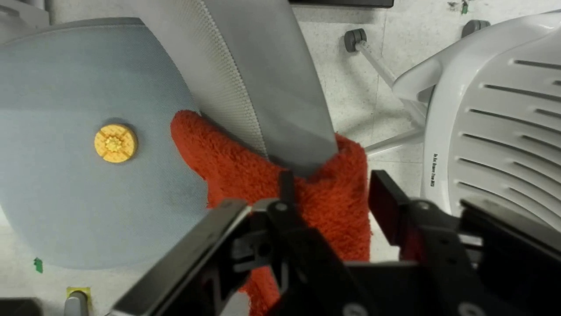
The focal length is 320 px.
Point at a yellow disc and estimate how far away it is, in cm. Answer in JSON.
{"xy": [115, 143], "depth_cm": 59.3}
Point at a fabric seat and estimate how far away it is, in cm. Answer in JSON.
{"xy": [87, 197], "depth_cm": 62.7}
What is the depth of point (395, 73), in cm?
103.2
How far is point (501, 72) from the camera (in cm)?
43.2
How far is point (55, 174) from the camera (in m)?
0.616
